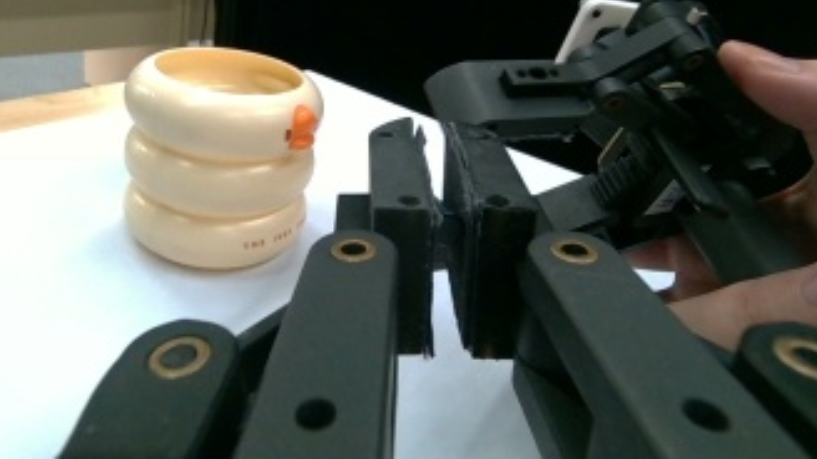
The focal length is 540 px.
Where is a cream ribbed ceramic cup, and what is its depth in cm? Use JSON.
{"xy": [222, 103], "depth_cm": 25.2}
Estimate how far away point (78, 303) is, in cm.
25.3
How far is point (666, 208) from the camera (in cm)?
19.3
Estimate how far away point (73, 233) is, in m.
0.297
